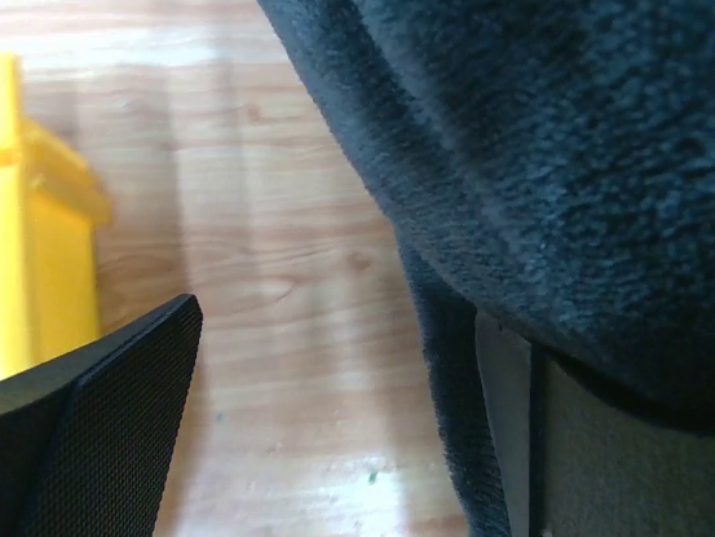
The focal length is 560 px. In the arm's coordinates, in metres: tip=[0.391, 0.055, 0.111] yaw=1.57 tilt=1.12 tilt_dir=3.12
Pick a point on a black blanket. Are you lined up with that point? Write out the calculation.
Black blanket: pixel (613, 101)
Where the gripper would land if it went straight down: (335, 338)
Offset right in the picture ≈ 0.028 m
Offset up in the picture ≈ 0.012 m
Picture right, in the arm's axes = (cos(yaw), sin(yaw)) = (cos(1.57), sin(1.57)) = (0.001, 1.000)
Picture up, in the arm's axes = (-sin(yaw), cos(yaw)) = (-1.000, 0.001)
Move = offset right · picture right + offset up · picture up = 0.028 · (0.001, 1.000) + 0.012 · (-1.000, 0.001) = (-0.012, 0.028) m
New position = tip + move = (0.391, 0.055) + (-0.012, 0.028) = (0.379, 0.083) m
Distance to move = √((-0.012)² + 0.028²) = 0.030 m
Lined up (within 0.02 m)? 0.030 ≥ 0.02, so no
